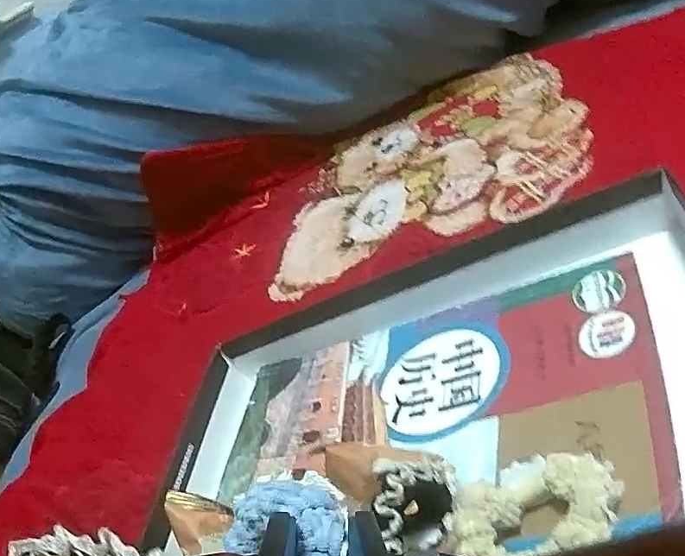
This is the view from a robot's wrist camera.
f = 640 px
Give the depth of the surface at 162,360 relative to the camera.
0.548 metres

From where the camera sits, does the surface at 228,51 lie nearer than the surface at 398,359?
nope

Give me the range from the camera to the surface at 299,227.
0.604 metres

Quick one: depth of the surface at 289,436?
0.380 metres

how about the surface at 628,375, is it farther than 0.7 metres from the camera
nope

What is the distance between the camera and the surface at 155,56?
0.659 metres

